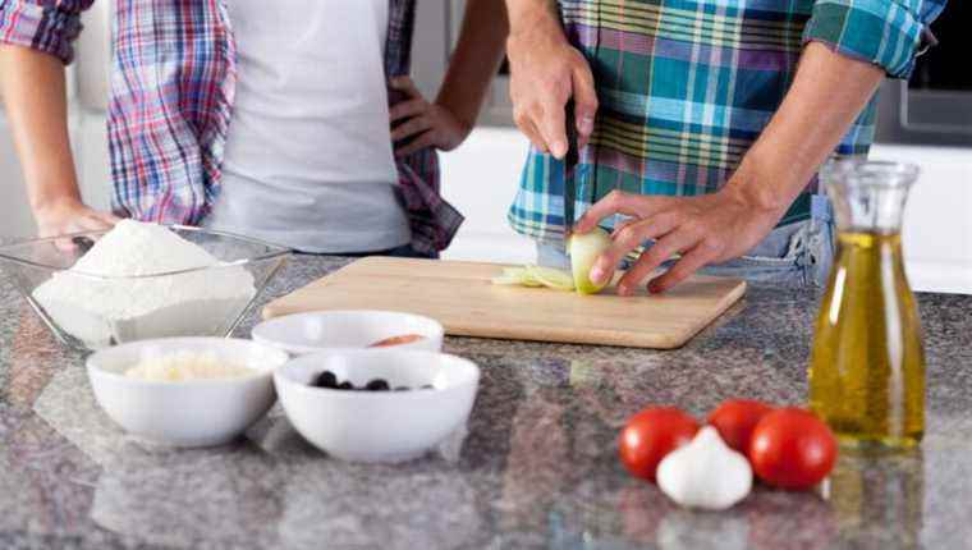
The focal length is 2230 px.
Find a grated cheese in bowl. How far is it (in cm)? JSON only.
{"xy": [186, 367], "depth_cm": 157.0}
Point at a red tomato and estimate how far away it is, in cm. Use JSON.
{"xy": [792, 449], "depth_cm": 146.1}
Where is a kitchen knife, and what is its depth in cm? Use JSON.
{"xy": [569, 172], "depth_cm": 225.8}
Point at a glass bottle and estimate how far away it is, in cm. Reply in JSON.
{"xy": [869, 316], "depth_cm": 155.4}
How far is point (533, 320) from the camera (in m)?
1.948
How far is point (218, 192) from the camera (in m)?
2.467
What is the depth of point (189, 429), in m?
1.550
